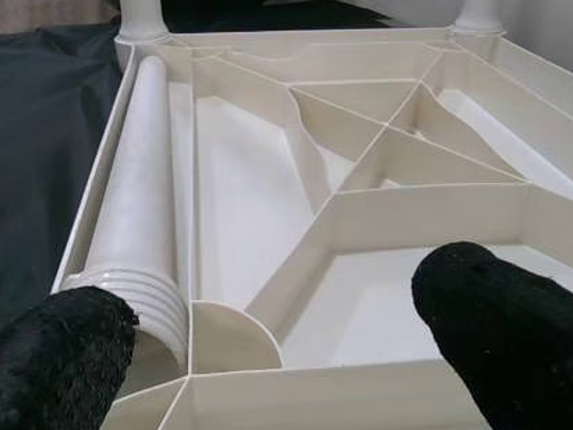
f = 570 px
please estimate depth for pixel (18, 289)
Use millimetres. 262 mm
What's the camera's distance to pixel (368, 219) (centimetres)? 28.4 cm
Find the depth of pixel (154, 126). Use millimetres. 345 mm
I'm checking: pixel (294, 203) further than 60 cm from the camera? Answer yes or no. No
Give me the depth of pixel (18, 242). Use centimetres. 29.6 cm
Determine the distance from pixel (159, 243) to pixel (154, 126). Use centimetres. 14.8 cm
